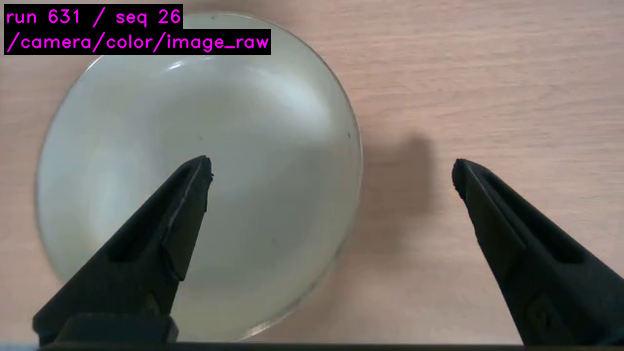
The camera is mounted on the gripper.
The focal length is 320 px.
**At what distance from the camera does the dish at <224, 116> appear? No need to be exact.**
Roughly 7 inches

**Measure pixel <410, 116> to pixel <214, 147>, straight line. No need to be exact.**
Roughly 4 inches

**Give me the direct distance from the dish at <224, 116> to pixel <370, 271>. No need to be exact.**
Roughly 4 inches

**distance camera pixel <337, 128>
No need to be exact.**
Roughly 6 inches

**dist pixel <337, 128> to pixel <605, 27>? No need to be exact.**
Roughly 6 inches

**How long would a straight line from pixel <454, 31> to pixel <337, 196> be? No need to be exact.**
Roughly 5 inches

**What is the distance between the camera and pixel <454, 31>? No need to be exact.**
Roughly 7 inches

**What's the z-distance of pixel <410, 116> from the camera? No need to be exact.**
Roughly 7 inches

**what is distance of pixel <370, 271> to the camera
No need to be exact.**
Roughly 6 inches

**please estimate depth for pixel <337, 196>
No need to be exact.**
Roughly 6 inches

